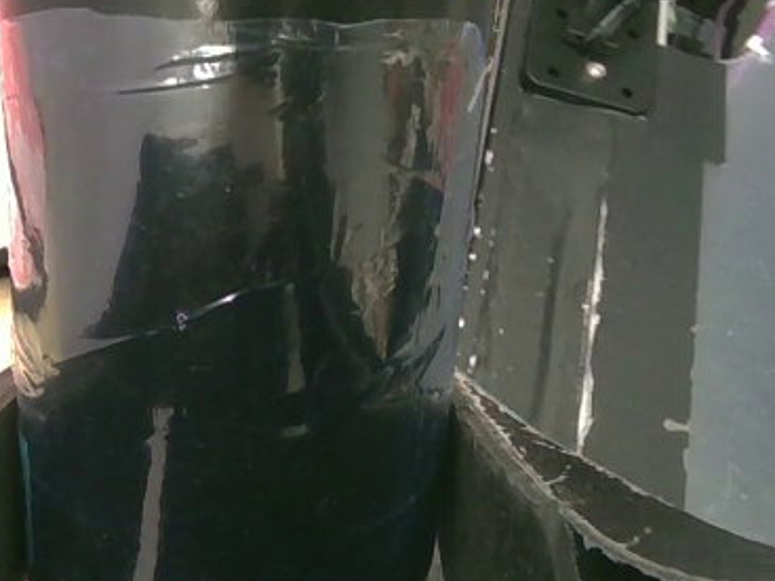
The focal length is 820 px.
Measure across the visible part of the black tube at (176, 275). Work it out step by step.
True size: about 5.6 cm
Opposite edges: (15, 275), (462, 275)
Size in pixels = 462 - 15 = 447 px
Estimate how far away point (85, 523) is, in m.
0.102
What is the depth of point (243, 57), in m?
0.082
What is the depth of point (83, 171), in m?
0.089
